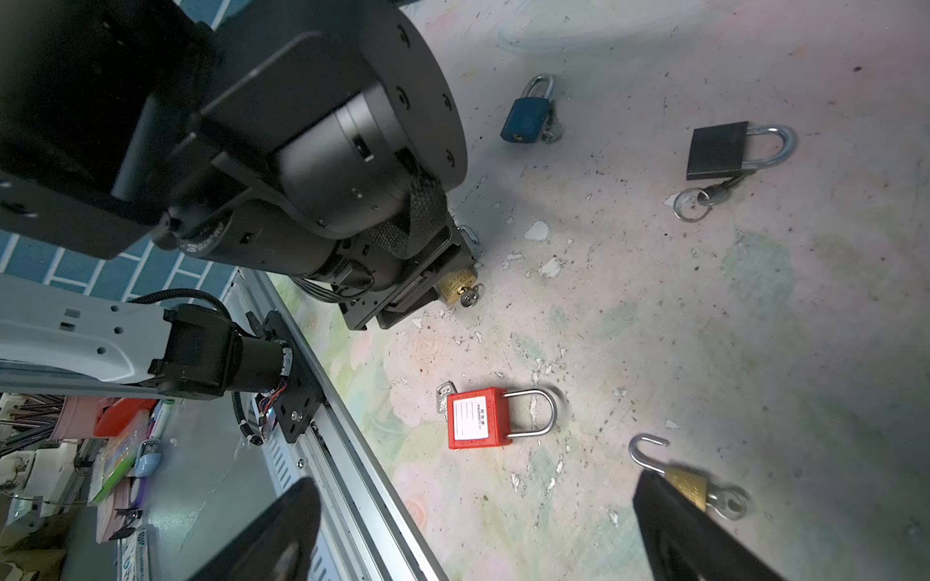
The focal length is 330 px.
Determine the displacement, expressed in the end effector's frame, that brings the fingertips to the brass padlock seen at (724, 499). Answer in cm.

Right: 13.1 centimetres / down: 7.2 centimetres / forward: 4.5 centimetres.

